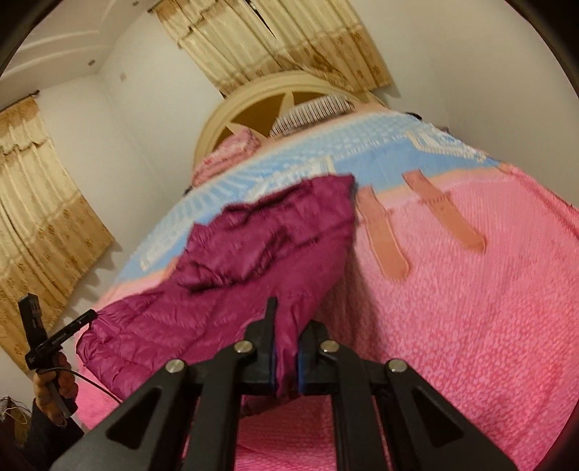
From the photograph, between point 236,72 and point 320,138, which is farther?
point 236,72

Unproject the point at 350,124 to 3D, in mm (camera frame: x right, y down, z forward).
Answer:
(359, -651, 995)

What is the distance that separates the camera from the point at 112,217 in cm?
166.6

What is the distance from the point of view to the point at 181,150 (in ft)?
6.581

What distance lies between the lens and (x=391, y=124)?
74.3cm

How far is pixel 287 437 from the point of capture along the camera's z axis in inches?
6.34

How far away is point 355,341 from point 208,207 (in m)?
0.868

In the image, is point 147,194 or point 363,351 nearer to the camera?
point 363,351

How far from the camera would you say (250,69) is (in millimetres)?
1428

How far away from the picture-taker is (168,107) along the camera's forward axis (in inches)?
67.14

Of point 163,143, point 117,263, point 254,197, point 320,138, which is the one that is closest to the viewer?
point 254,197

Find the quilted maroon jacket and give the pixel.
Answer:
[232,261]

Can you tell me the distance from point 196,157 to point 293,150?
1.397 metres

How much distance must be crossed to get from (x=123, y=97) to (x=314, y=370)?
3002mm

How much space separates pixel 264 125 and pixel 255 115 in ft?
0.409

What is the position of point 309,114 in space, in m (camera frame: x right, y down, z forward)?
(0.193, -0.939, 1.343)

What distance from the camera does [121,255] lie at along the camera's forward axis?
66.68 inches

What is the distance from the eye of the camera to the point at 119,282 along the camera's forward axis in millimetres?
839
